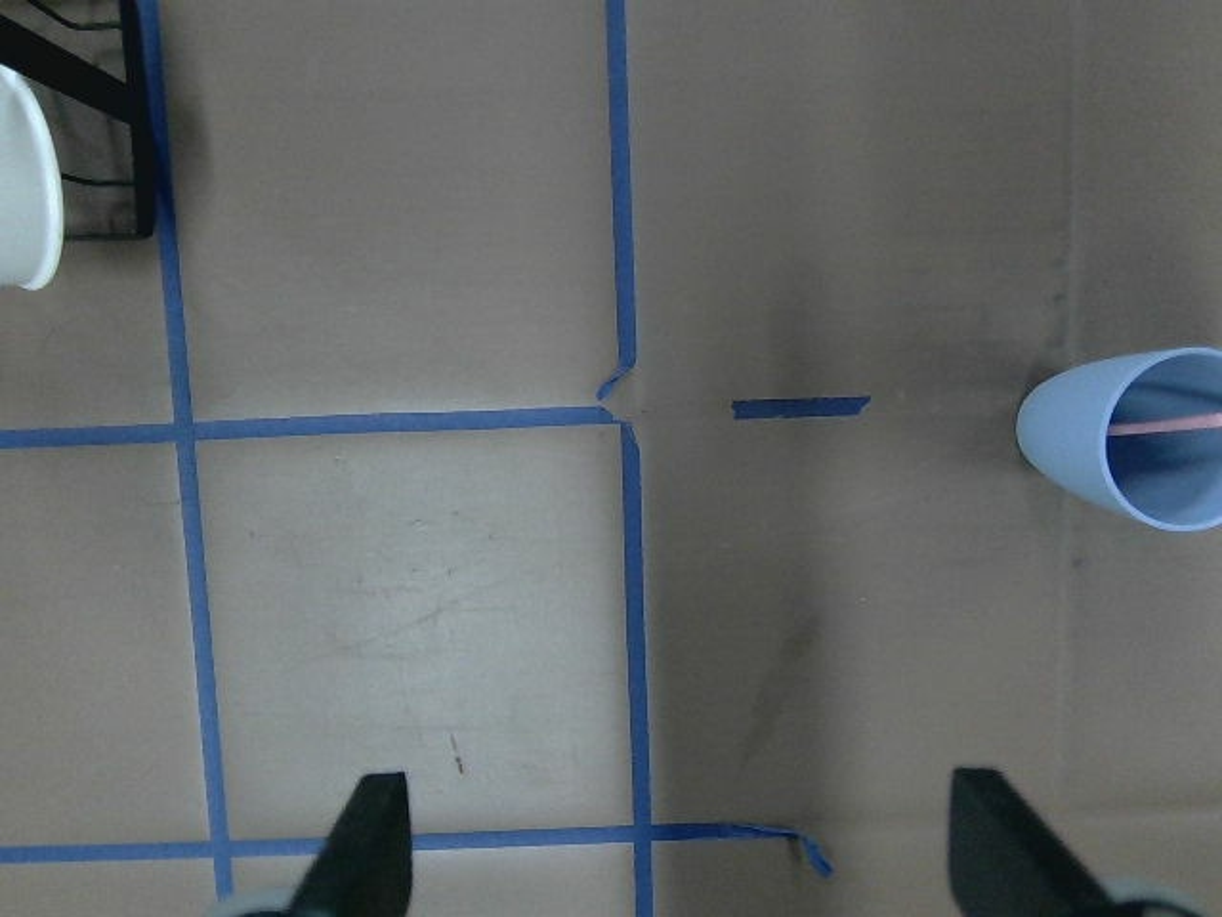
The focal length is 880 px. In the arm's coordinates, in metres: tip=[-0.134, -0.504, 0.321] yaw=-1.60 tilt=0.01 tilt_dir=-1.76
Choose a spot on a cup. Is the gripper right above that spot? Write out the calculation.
Cup: at (1138, 440)
Where the gripper would land: (636, 504)
Gap right in the picture ≈ 0.262 m
Gap up in the picture ≈ 0.035 m
Picture right, in the arm's axes = (cos(yaw), sin(yaw)) = (cos(-1.60), sin(-1.60)) = (-0.029, -1.000)
Picture up, in the arm's axes = (-sin(yaw), cos(yaw)) = (1.000, -0.029)
Move = gap right × picture right + gap up × picture up = 0.262 × (-0.029, -1.000) + 0.035 × (1.000, -0.029) = (0.027, -0.263) m
Target = tip + move = (-0.134, -0.504) + (0.027, -0.263) = (-0.107, -0.767) m
Length of the move = √(0.027² + (-0.263)²) = 0.264 m
Lined up (within 0.02 m)? 0.264 ≥ 0.02, so no
